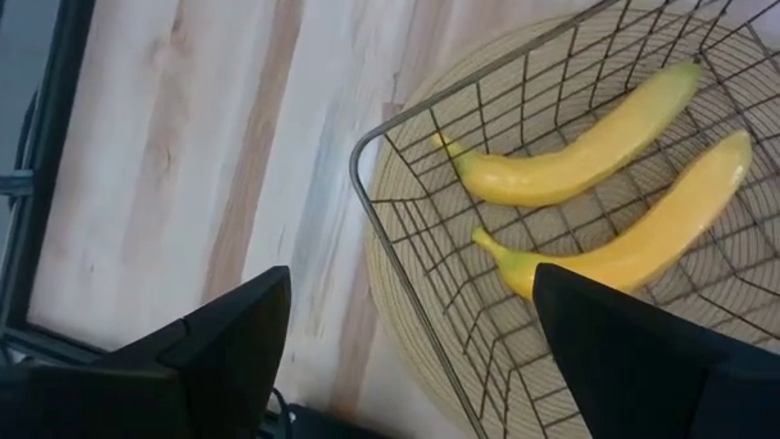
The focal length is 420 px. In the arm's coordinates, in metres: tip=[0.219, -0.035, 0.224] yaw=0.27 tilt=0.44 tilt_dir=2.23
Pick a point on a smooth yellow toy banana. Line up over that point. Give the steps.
Smooth yellow toy banana: pixel (536, 181)
Spot straight below the gripper: (439, 251)
Gap right in the image ≈ 0.070 m
Gap up in the image ≈ 0.051 m
Image right, in the arm's axes = (cos(yaw), sin(yaw)) = (cos(0.27), sin(0.27)) = (0.964, 0.267)
Image up, in the arm's axes = (-sin(yaw), cos(yaw)) = (-0.267, 0.964)
Move = gap right × image right + gap up × image up = 0.070 × (0.964, 0.267) + 0.051 × (-0.267, 0.964) = (0.054, 0.068) m
New position = tip + move = (0.219, -0.035) + (0.054, 0.068) = (0.273, 0.033) m
Length of the move = √(0.054² + 0.068²) = 0.087 m
Lined up to begin with (within 0.02 m)? 0.087 ≥ 0.02, so no
